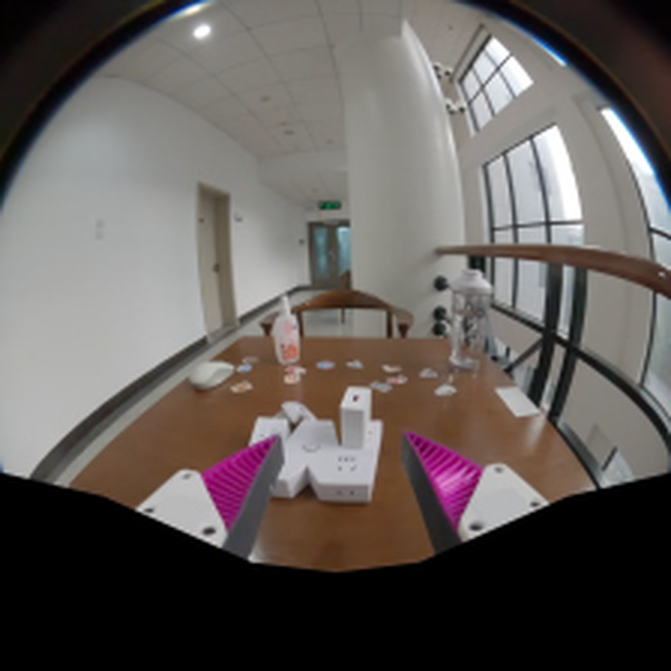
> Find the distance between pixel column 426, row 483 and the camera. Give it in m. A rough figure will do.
Pixel column 426, row 483 sits about 0.09m away.
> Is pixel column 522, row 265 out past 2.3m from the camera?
Yes.
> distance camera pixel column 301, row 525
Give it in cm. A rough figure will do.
Estimated at 20cm.
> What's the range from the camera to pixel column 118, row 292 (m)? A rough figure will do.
Its depth is about 1.72m.
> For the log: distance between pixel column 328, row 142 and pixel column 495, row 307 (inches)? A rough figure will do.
I get 186in.
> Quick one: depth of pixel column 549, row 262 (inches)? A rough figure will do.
Roughly 17in.
